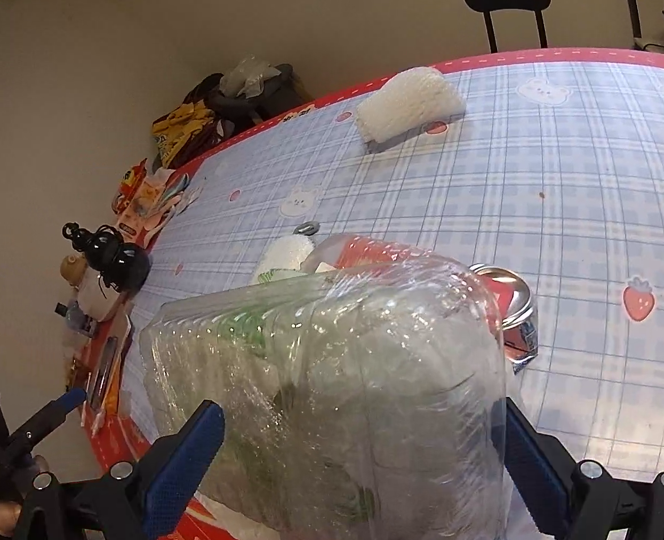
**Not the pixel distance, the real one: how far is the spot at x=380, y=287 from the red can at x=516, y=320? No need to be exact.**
About 12 centimeters

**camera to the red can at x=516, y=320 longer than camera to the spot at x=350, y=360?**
Yep

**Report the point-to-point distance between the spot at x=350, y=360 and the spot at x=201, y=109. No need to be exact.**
About 130 centimeters

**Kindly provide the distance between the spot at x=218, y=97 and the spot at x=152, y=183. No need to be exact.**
About 45 centimeters

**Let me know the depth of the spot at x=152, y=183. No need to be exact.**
About 91 centimeters

